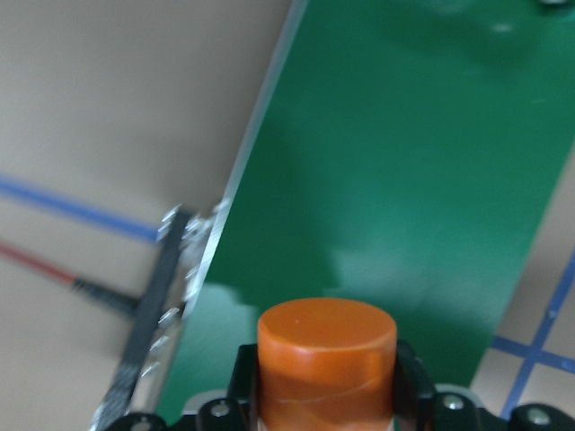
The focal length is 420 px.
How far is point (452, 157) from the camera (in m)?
0.20
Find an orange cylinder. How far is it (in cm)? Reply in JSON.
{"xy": [326, 349], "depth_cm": 11.9}
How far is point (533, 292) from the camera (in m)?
0.29
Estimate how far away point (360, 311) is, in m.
0.14
